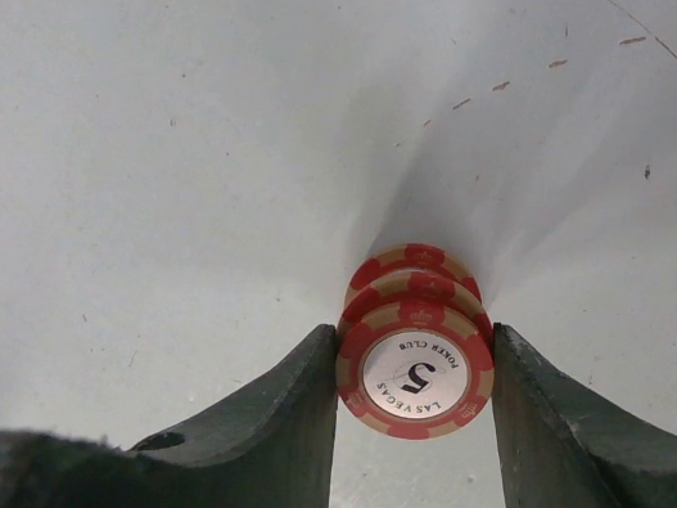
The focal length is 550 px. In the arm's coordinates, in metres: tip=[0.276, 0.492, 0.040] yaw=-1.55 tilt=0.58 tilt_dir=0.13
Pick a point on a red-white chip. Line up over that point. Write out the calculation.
Red-white chip: at (415, 359)
Spot straight below the gripper: (416, 334)
Error right in the picture: about 0.001 m
Error up in the picture: about 0.002 m
Picture right, in the arm's axes = (cos(yaw), sin(yaw)) = (cos(-1.55), sin(-1.55)) = (0.021, -1.000)
Picture up, in the arm's axes = (-sin(yaw), cos(yaw)) = (1.000, 0.021)
Move = error right * picture right + error up * picture up = 0.001 * (0.021, -1.000) + 0.002 * (1.000, 0.021) = (0.002, -0.001) m
New position = tip + move = (0.276, 0.492) + (0.002, -0.001) = (0.278, 0.491) m
Distance to move = sqrt(0.002^2 + (-0.001)^2) = 0.002 m
Lined up to begin with (within 0.02 m)? 0.002 < 0.02, so yes
